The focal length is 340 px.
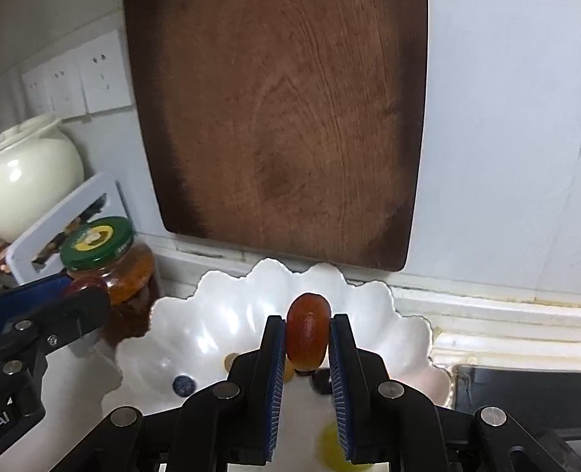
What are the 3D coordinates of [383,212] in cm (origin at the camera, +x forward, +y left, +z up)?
(26.7, -7.5, 1.9)

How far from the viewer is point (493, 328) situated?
12.46 inches

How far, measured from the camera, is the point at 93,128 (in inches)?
14.73

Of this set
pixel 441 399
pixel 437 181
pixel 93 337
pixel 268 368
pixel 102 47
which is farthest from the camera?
pixel 93 337

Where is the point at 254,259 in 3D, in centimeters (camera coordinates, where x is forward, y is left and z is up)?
(39.9, 4.2, -2.8)

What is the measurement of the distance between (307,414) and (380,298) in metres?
0.129

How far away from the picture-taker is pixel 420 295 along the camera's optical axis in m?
0.337

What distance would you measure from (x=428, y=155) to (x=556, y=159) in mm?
117

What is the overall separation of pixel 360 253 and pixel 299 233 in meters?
0.059

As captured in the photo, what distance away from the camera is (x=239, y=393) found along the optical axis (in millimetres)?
75

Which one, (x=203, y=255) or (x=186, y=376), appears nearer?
(x=186, y=376)

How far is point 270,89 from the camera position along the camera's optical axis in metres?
0.246

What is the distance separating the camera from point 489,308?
0.308 metres

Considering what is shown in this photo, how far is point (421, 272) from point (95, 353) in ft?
1.276

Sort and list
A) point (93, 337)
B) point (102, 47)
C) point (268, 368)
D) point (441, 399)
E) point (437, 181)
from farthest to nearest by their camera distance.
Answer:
point (93, 337) > point (102, 47) > point (437, 181) > point (441, 399) > point (268, 368)

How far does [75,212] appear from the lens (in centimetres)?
32.8

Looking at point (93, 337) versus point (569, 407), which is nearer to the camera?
point (569, 407)

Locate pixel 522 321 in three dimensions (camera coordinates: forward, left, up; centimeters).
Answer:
(29.9, -25.0, -9.4)

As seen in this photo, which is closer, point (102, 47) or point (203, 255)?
point (102, 47)

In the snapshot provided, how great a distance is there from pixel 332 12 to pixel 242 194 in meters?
0.178

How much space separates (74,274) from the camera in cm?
27.0

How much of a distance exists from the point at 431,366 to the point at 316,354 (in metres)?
0.175

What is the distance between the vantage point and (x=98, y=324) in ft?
0.429
